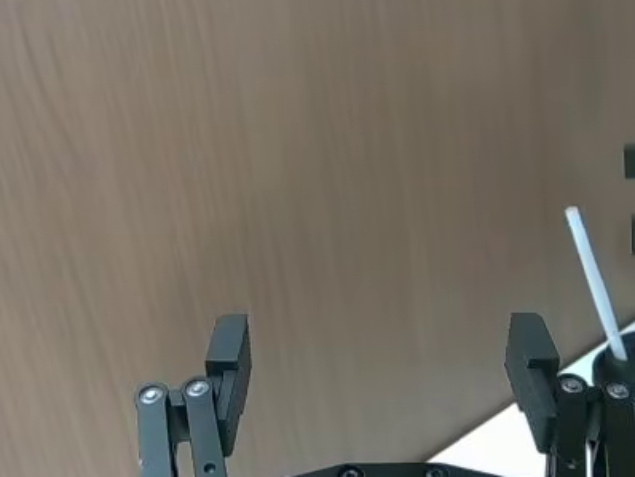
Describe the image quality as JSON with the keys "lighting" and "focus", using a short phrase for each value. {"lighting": "even, somewhat dim", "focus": "slightly soft"}
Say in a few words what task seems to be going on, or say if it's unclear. Unclear; nothing is being gripped
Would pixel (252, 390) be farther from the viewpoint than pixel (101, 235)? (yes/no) Yes
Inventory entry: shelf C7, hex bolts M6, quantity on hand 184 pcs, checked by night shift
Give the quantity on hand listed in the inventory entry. 184 pcs
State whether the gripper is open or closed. Open
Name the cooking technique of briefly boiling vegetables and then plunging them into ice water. Blanching
